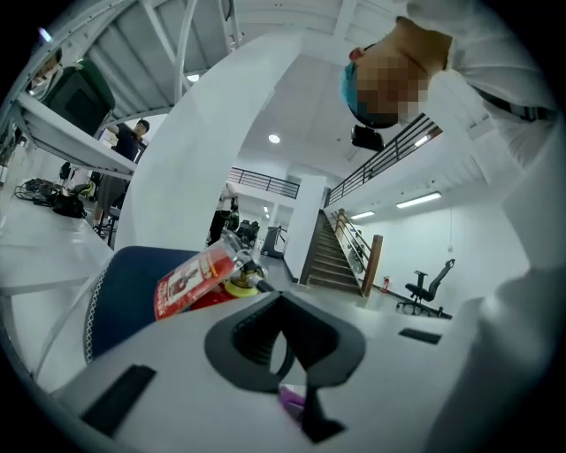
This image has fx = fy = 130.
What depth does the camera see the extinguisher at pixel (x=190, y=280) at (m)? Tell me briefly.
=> Measured from the camera, the extinguisher at pixel (x=190, y=280) is 0.15 metres away.
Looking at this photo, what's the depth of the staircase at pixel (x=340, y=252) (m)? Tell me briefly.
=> The z-distance from the camera to the staircase at pixel (x=340, y=252) is 3.28 metres.
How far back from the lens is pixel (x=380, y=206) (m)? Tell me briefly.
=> Pixel (x=380, y=206) is at a depth of 3.39 metres.
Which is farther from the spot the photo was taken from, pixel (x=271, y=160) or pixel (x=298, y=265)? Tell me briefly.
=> Of pixel (x=271, y=160) and pixel (x=298, y=265), the one sitting further away is pixel (x=271, y=160).
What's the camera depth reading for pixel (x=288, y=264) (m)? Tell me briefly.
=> The distance between the lens and pixel (x=288, y=264) is 3.17 metres.
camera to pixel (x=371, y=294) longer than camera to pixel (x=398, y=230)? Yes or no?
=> no
